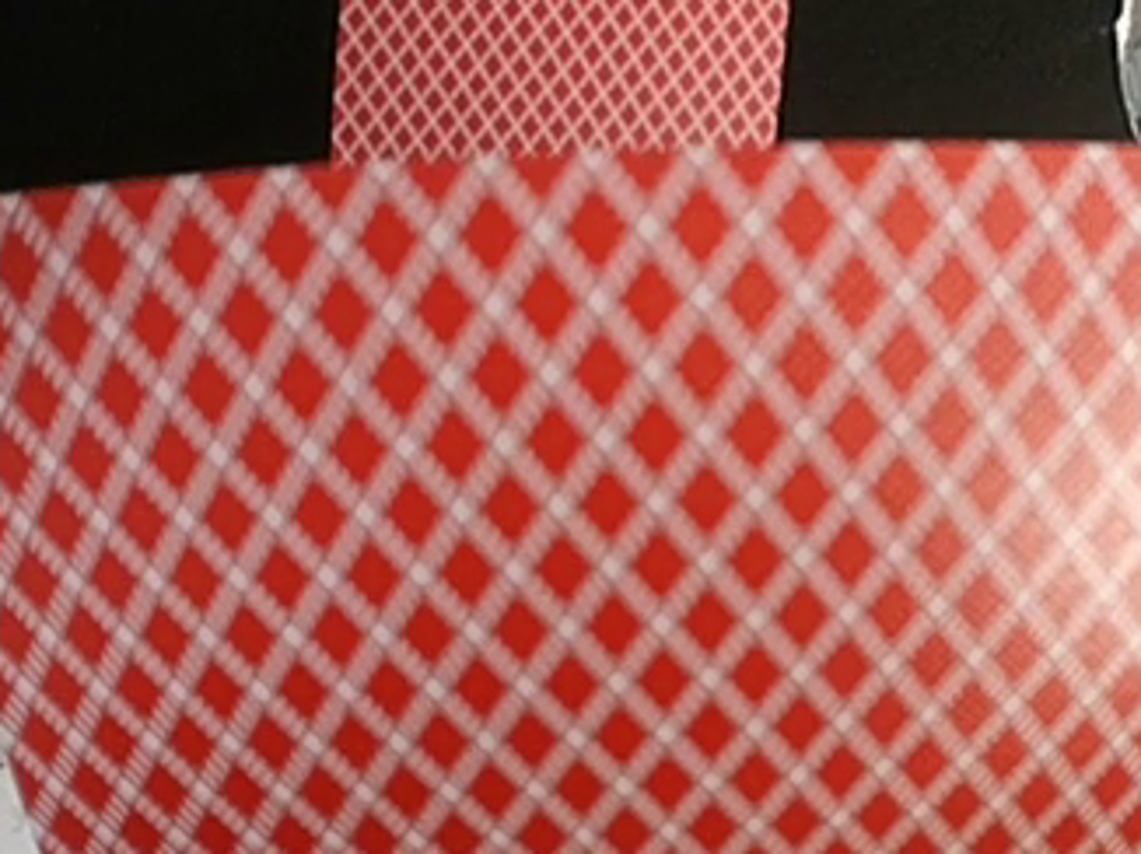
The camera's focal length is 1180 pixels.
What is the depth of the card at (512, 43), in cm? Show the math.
Actual span ~ 6.3 cm
Edges: (341, 43), (785, 43)
Span in the image = 785 - 341 = 444 px
Depth = focal length * actual span / span in the image = 1180 * 6.3 / 444 = 16.7 cm
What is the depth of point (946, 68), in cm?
16.9
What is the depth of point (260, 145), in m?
0.158
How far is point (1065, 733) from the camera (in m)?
0.052
